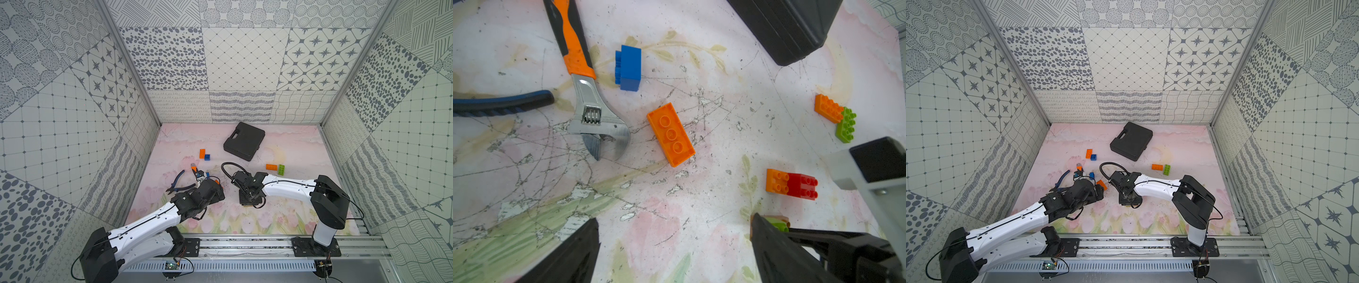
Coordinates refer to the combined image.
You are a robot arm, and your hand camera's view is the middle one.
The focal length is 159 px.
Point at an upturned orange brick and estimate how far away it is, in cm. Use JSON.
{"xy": [671, 135], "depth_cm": 18.3}
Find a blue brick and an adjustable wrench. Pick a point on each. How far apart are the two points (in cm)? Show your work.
Blue brick: at (628, 68), depth: about 15.4 cm
Adjustable wrench: at (599, 127), depth: about 15.5 cm
Offset across the image: about 6.0 cm
Depth offset = 15.5 - 15.4 = 0.1 cm
Total distance = sqrt(offset across the image^2 + depth offset^2) = sqrt(6.0^2 + 0.1^2) = 6.0 cm
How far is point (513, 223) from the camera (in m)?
0.14
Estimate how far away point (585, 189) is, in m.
0.16
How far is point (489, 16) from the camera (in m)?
0.15
